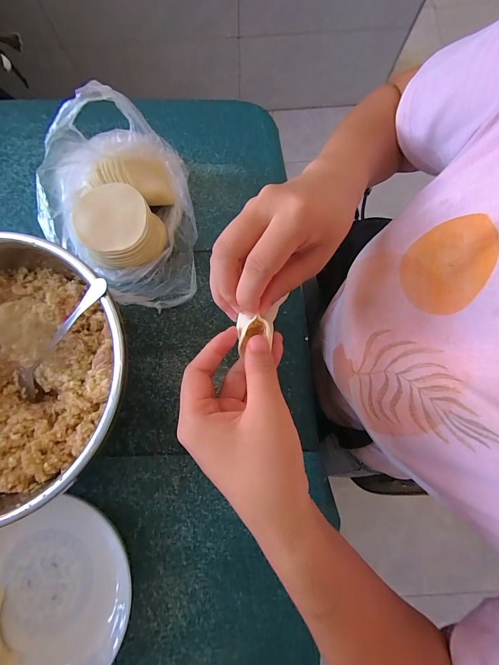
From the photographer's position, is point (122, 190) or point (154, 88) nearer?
point (122, 190)

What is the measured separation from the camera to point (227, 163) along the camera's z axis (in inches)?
16.43

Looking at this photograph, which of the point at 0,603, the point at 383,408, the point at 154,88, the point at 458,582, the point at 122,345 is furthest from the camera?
the point at 154,88

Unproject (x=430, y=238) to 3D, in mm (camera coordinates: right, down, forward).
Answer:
(129, -68, 217)

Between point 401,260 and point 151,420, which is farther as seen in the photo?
point 151,420

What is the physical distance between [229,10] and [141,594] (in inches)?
56.65

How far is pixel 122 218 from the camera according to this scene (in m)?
0.326

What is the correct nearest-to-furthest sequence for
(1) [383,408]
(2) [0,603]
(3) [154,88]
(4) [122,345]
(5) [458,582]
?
(1) [383,408], (4) [122,345], (2) [0,603], (5) [458,582], (3) [154,88]

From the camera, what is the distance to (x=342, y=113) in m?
1.354

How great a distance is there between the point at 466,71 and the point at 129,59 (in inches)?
48.84

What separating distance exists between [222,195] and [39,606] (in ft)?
1.696

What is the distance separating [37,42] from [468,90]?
1288 millimetres

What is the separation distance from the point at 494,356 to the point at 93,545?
405mm

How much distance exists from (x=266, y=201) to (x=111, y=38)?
1.280 meters

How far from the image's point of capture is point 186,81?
1.123m

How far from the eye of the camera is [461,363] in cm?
20.1

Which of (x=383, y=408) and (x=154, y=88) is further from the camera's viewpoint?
(x=154, y=88)

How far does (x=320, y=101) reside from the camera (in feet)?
4.223

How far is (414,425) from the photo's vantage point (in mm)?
211

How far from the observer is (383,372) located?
23.4 centimetres

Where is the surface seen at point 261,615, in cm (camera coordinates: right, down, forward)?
(1.3, 29.8, 32.1)

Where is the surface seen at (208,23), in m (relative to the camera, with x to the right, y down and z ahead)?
(-0.135, -1.010, 0.961)

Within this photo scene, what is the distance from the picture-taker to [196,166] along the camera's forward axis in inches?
16.31
